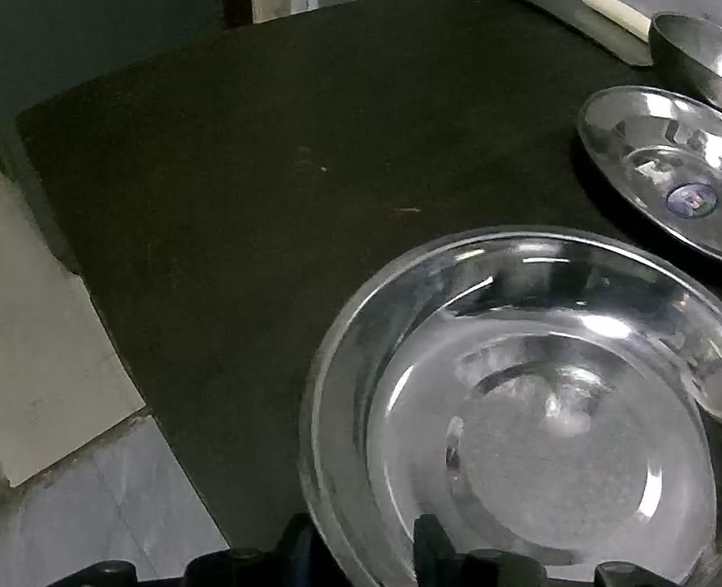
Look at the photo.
[request] the camera and the large steel plate at (558,412) more than 30 centimetres apart? Answer yes or no.
[reply] No.
[request] Give me the depth of the spot at pixel (600,443). Answer in centimetres. Number only.
[reply] 19.4
[request] The spot at pixel (276,30) and the spot at pixel (233,481): which one is nearer to the camera?
[reply] spot at pixel (233,481)
[request] does the spot at pixel (236,287) sit closer to the lens than the spot at pixel (506,349) does
Answer yes or no.
[reply] No.
[request] Tell me the distance from the viewpoint to the spot at pixel (541,6). Answer in centimetres. Number only.
[reply] 46.3
